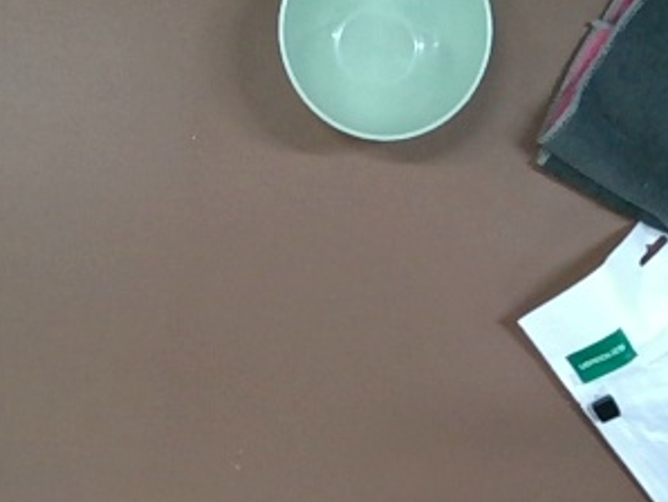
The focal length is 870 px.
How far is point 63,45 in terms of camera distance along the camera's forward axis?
1.791 ft

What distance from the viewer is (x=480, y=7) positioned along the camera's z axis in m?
0.506

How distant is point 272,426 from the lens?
1.853 ft

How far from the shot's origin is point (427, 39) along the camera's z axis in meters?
0.545

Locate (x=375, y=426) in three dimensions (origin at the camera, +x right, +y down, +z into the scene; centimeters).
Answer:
(2.8, 11.8, 56.9)

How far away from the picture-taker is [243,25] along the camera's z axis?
552mm

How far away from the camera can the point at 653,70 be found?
55.4cm

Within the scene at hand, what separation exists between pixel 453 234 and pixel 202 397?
0.194m

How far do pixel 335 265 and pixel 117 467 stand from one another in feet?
0.641

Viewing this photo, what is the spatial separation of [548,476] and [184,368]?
256 millimetres

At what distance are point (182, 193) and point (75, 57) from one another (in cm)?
10.3

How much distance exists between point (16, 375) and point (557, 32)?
406mm

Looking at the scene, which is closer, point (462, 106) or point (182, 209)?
point (462, 106)

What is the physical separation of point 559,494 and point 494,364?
4.08 inches

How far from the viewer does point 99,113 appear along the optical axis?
549mm

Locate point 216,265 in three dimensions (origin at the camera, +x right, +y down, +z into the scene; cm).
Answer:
(-7.5, 1.1, 55.8)

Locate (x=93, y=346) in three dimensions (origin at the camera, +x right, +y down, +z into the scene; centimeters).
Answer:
(-15.5, 6.2, 55.5)

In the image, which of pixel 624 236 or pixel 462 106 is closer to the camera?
pixel 462 106

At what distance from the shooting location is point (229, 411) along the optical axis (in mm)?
562

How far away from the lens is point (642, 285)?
568 mm
